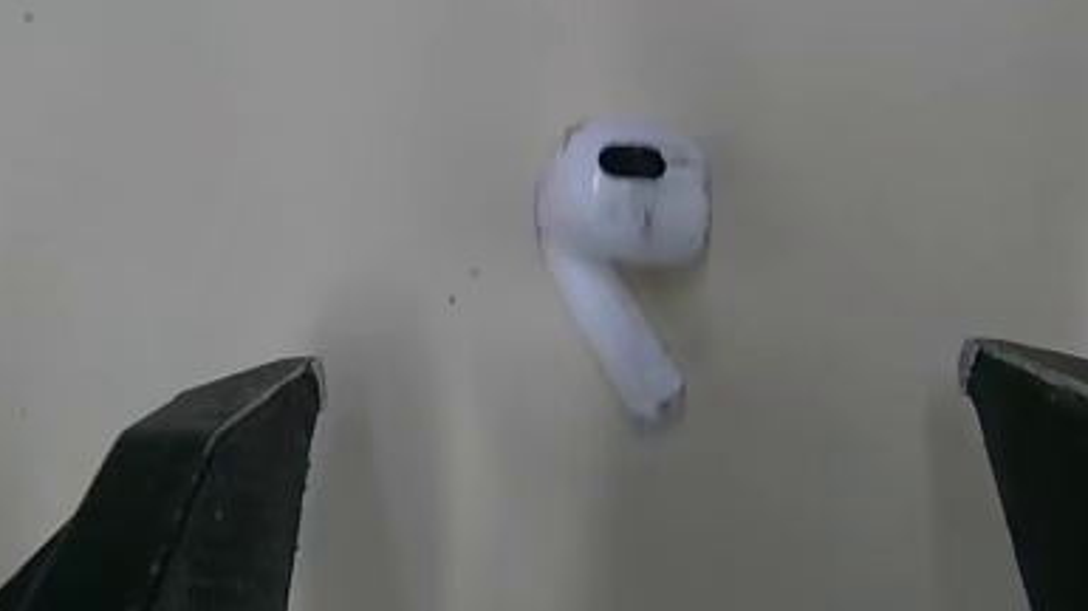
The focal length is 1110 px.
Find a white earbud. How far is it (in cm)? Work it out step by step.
Position in the image: (625, 188)
Edge pixels: (623, 123), (623, 400)
Span in pixels = 400 − 123 = 277 px
Real span ≈ 2.8 cm
Depth = focal length × real span ÷ span in pixels = 1110 × 2.8 ÷ 277 = 11.2 cm
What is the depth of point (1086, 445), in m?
0.082
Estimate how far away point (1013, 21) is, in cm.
11.1
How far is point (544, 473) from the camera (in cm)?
11.7
